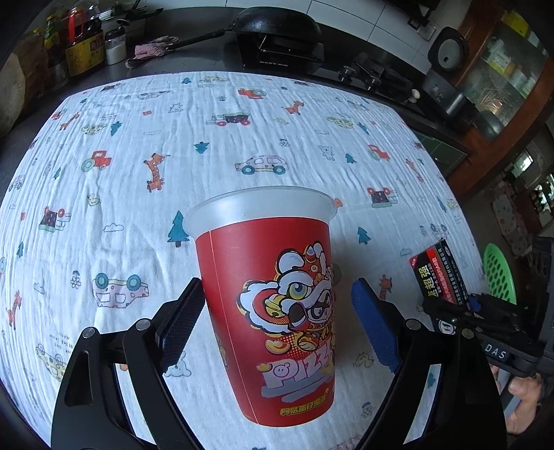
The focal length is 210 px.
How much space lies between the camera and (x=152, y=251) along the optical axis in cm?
14.5

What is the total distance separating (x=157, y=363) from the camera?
5.4 cm

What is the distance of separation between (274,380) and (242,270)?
5.4 centimetres

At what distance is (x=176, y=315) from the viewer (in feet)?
0.25

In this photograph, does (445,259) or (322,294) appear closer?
(322,294)

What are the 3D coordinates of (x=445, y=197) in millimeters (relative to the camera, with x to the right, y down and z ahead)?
(299, -46, 297)

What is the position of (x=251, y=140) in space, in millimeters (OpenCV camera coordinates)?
(-31, -95, 230)

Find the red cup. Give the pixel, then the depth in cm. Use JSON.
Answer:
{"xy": [274, 312], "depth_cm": 8.3}

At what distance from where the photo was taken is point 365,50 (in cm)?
70.2

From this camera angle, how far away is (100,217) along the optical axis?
0.14 metres

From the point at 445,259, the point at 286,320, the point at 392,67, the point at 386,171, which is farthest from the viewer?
the point at 392,67

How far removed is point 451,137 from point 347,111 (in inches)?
26.82

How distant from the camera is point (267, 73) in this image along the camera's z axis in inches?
14.70

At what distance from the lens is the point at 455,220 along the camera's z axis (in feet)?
0.90

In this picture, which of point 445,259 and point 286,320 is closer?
point 286,320

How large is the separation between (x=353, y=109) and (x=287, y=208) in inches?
14.11

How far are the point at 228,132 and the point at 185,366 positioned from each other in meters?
0.23

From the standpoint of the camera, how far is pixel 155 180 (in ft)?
0.57
